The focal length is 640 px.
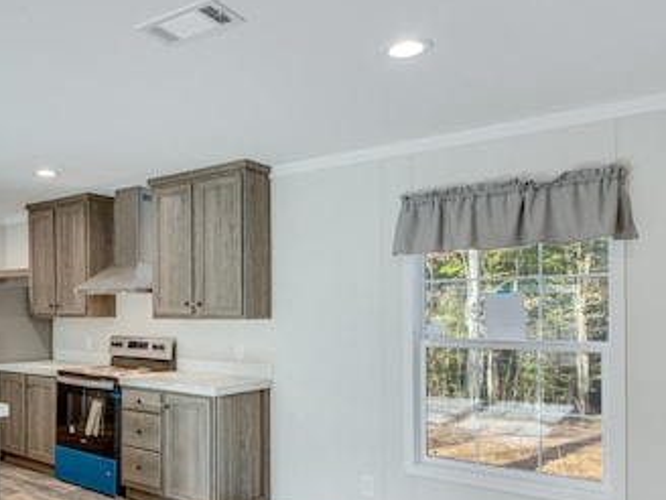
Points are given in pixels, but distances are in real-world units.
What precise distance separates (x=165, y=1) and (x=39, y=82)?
951mm

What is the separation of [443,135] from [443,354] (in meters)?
1.27

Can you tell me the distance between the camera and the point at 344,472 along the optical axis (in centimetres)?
408

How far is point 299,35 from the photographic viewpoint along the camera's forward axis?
2443 millimetres

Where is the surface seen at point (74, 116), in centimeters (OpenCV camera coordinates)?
(-135, -69, 319)

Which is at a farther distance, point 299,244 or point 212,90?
point 299,244

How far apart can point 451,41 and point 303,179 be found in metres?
1.94

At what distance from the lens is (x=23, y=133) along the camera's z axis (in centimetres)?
342

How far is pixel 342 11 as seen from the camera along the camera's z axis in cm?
228

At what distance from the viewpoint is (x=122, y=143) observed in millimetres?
3729

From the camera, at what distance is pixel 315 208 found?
4.35 meters

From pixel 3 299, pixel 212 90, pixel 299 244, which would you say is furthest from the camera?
pixel 3 299

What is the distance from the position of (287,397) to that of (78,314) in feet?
6.89

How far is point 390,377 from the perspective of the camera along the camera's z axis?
3969mm

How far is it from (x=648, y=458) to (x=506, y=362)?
794 mm

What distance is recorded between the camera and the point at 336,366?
4.17m

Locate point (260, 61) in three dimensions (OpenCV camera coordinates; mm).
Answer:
(-310, -758, 2660)

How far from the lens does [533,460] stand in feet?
12.0

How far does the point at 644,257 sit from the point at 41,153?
11.2ft

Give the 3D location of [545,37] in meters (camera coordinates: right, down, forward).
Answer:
(0.75, -0.77, 2.63)

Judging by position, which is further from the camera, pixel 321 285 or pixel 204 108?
pixel 321 285

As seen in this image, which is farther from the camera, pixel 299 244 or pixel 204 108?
pixel 299 244

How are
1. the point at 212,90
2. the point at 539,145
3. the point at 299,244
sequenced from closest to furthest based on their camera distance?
1. the point at 212,90
2. the point at 539,145
3. the point at 299,244
